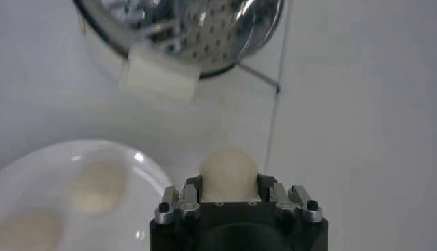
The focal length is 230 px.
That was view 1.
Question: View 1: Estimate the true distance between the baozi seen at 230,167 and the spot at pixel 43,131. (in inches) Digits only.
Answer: 12.5

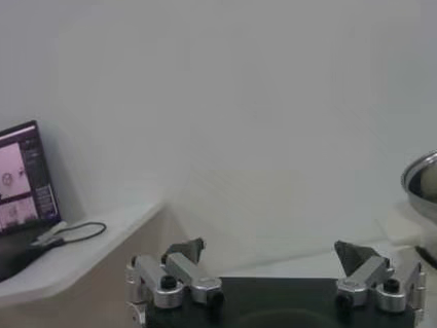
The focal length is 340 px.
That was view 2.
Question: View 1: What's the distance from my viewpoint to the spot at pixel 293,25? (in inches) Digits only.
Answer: 23.2

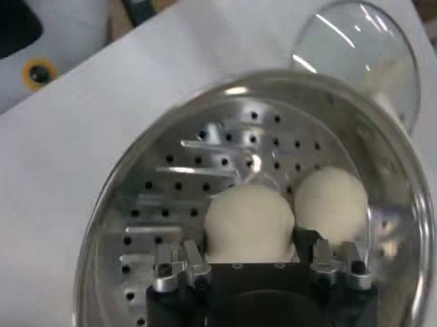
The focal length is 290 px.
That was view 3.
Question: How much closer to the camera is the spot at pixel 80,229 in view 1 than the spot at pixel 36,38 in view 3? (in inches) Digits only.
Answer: 17.1

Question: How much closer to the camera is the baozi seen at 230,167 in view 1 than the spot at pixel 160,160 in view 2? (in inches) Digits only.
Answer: 22.0

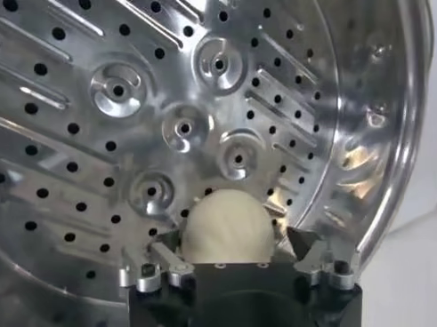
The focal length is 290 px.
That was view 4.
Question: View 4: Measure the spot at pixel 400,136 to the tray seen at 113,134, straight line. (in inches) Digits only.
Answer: 7.8

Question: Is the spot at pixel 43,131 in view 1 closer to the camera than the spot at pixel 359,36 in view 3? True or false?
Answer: true

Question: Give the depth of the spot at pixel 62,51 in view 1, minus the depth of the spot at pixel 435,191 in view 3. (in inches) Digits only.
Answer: -7.5

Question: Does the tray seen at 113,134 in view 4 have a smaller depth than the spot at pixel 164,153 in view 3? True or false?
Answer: true

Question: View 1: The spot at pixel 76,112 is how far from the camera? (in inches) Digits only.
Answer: 14.7

